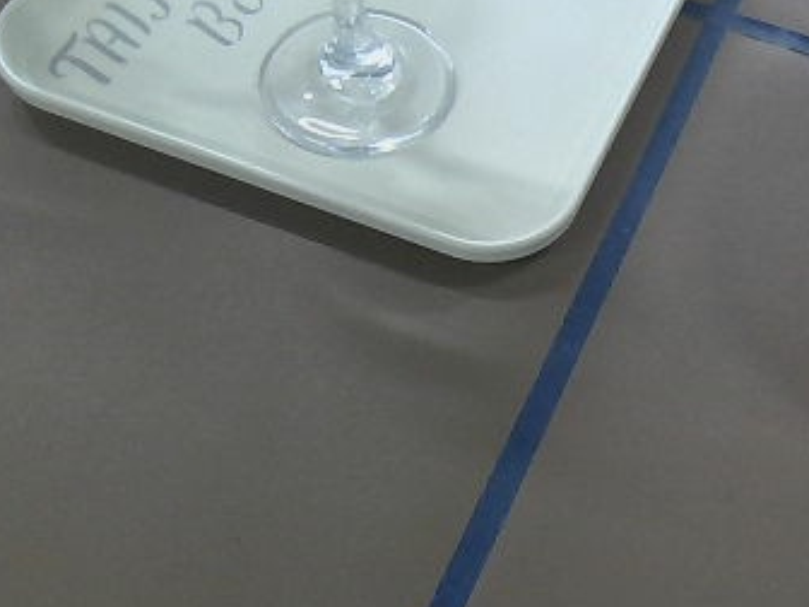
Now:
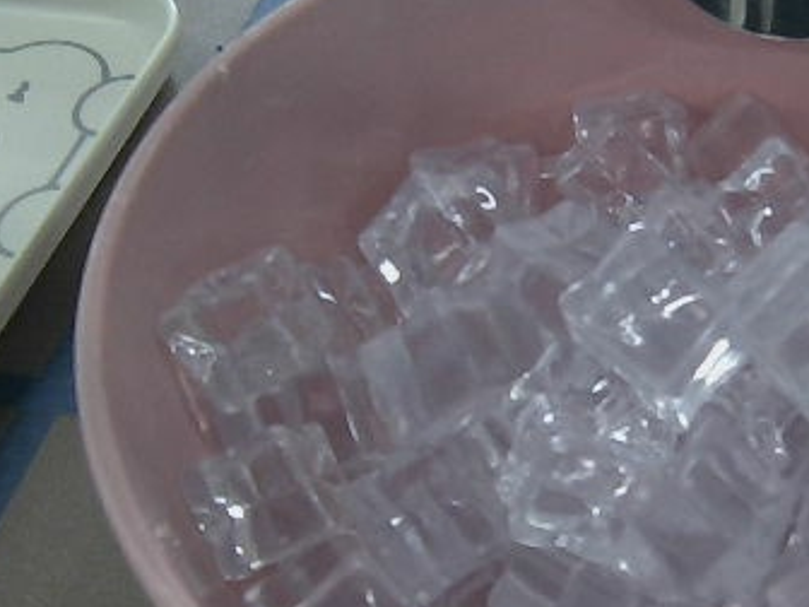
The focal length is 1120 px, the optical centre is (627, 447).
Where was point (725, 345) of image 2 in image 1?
out of view
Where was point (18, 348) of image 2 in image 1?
out of view
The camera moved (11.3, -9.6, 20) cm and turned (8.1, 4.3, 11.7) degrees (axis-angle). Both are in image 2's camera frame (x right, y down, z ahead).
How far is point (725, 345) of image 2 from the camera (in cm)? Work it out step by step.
Same point in image 1: out of view, so can't triangulate
Estimated depth ≈ 18.7 cm
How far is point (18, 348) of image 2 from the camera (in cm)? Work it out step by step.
Same point in image 1: out of view, so can't triangulate
Estimated depth ≈ 27.4 cm
